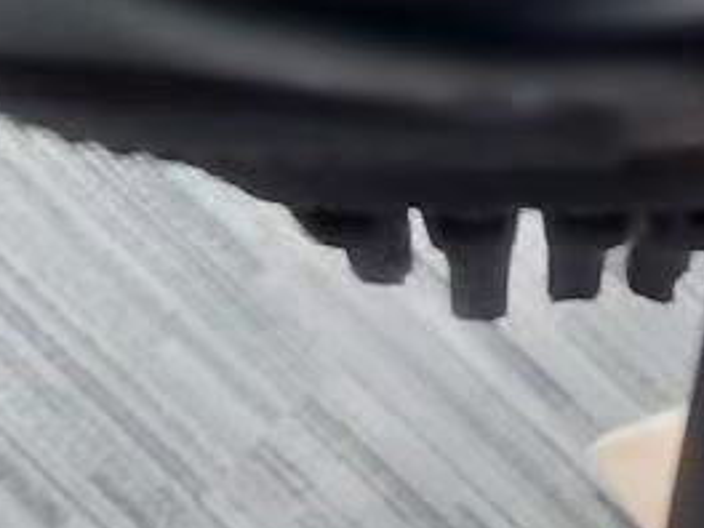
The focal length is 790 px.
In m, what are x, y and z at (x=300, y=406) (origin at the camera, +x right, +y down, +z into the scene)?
(-0.036, 0.107, 0.603)

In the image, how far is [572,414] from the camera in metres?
0.596

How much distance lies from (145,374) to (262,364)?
79mm

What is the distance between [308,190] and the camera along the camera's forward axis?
0.236 feet

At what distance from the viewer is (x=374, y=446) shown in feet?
1.944

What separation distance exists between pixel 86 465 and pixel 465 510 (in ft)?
0.856

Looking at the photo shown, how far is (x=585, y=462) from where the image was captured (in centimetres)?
58.5

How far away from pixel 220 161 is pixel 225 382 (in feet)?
1.821

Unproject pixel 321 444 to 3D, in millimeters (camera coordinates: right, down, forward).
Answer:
(-21, 133, 594)

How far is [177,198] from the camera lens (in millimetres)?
653

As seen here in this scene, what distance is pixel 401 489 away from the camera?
58.2cm

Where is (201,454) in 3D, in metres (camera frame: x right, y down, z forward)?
(-0.103, 0.137, 0.594)

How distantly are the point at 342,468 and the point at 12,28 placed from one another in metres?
0.549

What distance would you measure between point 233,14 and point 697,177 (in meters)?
0.034

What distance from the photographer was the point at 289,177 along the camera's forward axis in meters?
0.068

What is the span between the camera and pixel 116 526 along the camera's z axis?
1.906ft

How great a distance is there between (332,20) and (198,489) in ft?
1.888

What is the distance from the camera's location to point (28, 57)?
0.067 metres
